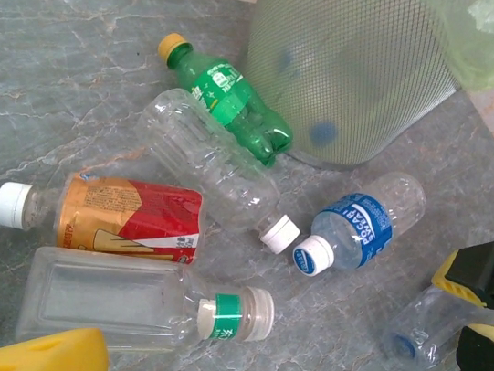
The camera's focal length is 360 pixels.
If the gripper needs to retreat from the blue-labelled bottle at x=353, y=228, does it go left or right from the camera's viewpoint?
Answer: left
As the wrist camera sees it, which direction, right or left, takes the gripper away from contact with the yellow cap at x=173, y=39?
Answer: right
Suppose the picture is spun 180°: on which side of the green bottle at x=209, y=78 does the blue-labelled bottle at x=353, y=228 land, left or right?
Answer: left
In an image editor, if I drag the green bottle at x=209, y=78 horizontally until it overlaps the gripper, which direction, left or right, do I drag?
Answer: right
